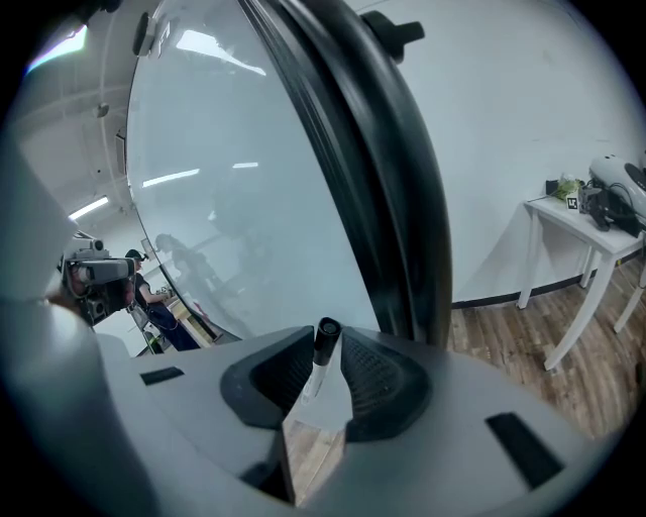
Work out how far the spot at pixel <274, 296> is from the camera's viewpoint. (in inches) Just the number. 5.4
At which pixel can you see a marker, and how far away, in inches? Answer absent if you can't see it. <325, 348>, 4.1 in
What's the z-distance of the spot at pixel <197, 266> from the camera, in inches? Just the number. 8.6
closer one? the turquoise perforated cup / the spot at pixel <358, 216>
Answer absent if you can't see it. absent
